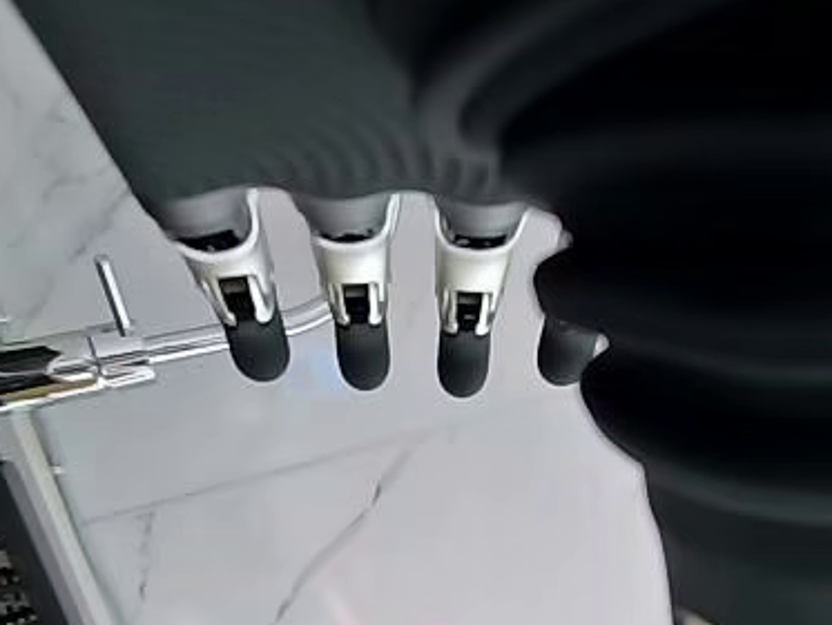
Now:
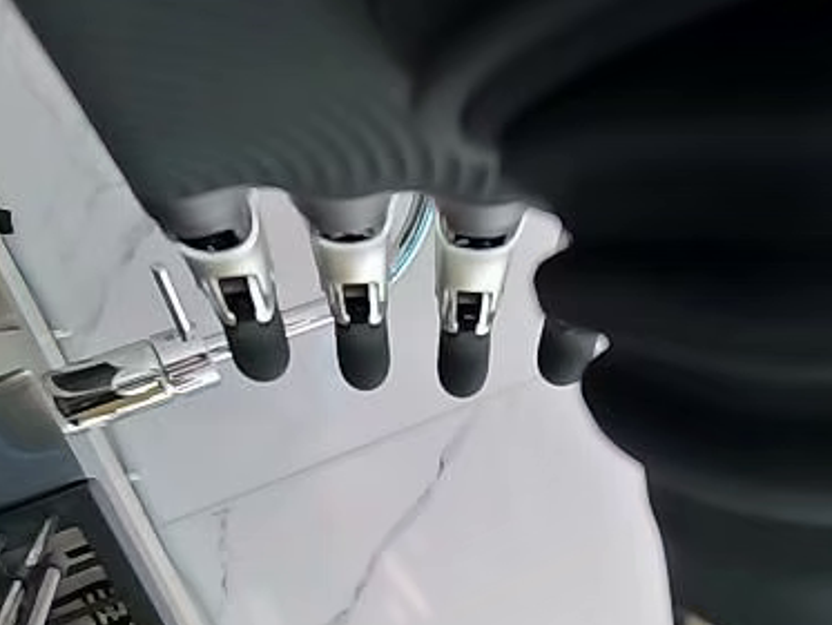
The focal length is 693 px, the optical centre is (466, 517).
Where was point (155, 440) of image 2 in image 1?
[84, 434]
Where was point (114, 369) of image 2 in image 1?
[52, 354]
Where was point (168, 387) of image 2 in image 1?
[100, 379]
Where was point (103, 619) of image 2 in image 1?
[2, 608]
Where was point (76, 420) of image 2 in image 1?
[0, 401]
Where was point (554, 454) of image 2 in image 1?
[491, 490]
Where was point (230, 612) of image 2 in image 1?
[145, 618]
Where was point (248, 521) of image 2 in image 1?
[174, 526]
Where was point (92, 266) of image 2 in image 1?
[40, 254]
